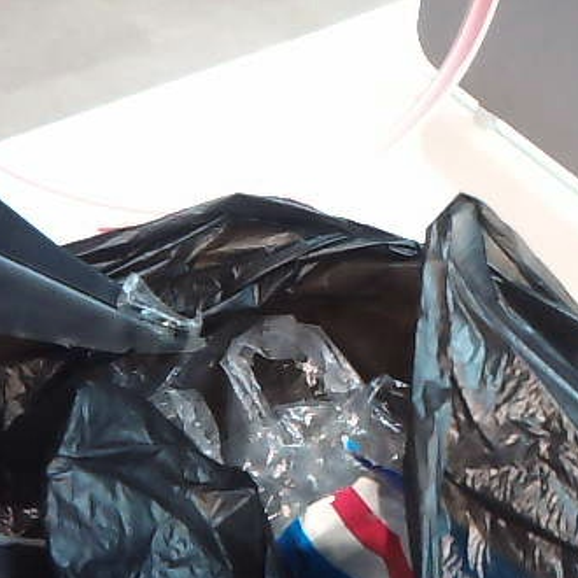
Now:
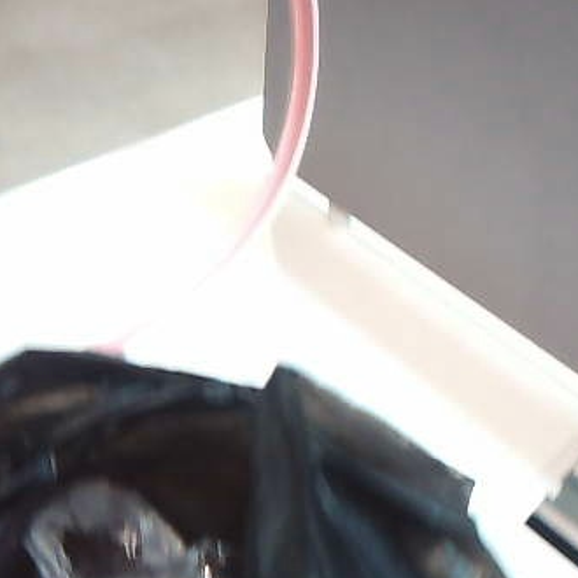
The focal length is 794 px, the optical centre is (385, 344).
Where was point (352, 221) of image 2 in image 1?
[498, 122]
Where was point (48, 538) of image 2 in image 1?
[241, 362]
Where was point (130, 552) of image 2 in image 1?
[311, 382]
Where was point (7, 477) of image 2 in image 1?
[217, 300]
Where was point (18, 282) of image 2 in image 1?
[182, 165]
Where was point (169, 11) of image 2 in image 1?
out of view
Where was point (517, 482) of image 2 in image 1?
out of view
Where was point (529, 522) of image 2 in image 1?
out of view
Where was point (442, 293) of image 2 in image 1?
out of view
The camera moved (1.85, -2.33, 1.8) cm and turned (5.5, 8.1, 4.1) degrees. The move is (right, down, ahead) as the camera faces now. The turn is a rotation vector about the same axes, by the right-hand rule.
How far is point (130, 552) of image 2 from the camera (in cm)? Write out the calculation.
Match in image 1: (311, 382)
Lens distortion: small
Without the rotation = (311, 382) rotated by (-5.5, -8.1, -4.1) degrees = (200, 470)
Shift in y = 470 - 552 = -82 px
Pixels from centre = 470 - 344 = 126 px
Depth = (focal length * move down - pixels from centre * move ahead) / shift = (794 * (-2.33) - 126 * 1.8) / (-82) = (-1850.02 - 226.8) / (-82) = -2076.82 / (-82) = 25.3 cm
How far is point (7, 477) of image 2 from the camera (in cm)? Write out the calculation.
Match in image 1: (217, 300)
Lens distortion: small
Without the rotation = (217, 300) rotated by (-5.5, -8.1, -4.1) degrees = (95, 393)
Shift in x = 95 - 7 = 88 px
Pixels from centre = 95 - 385 = -290 px
Depth = (focal length * move right - pixels from centre * move ahead) / shift = (794 * 1.85 - (-290) * 1.8) / 88 = (1468.9 - (-522)) / 88 = 1990.9 / 88 = 22.6 cm
